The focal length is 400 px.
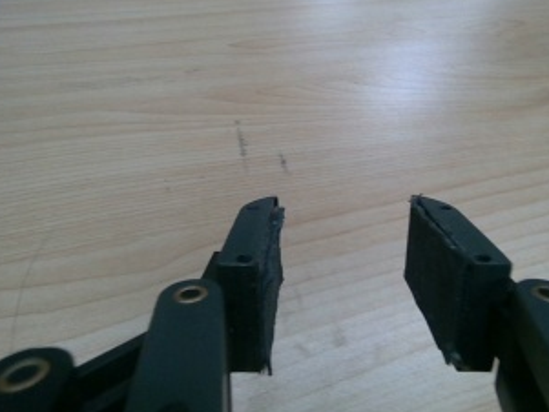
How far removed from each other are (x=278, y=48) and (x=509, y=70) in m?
0.172

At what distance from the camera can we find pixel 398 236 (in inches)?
7.70

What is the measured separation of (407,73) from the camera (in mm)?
274

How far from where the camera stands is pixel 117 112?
0.243 meters

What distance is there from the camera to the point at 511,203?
209 mm

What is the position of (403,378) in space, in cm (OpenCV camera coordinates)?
(5.2, 7.0, 15.6)

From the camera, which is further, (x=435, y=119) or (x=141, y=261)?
(x=435, y=119)

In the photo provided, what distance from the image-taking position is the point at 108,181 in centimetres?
21.3

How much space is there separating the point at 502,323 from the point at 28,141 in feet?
0.803

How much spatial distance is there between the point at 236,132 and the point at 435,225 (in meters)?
0.167

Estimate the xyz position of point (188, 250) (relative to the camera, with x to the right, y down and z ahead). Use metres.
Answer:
(-0.040, 0.021, 0.189)

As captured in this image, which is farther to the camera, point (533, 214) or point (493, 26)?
point (493, 26)

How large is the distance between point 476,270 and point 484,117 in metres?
0.216

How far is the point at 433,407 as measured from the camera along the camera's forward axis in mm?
149

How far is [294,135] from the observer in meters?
0.235

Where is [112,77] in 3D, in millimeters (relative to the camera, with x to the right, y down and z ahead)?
(-104, -83, 262)

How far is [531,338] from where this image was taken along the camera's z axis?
59mm

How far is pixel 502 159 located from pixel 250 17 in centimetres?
21.2

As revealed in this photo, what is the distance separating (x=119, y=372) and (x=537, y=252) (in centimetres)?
20.2

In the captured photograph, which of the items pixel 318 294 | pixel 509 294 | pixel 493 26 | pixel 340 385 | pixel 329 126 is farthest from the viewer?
pixel 493 26

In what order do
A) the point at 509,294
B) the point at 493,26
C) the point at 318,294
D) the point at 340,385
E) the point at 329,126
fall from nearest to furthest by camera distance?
the point at 509,294
the point at 340,385
the point at 318,294
the point at 329,126
the point at 493,26

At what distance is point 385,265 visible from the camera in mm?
186
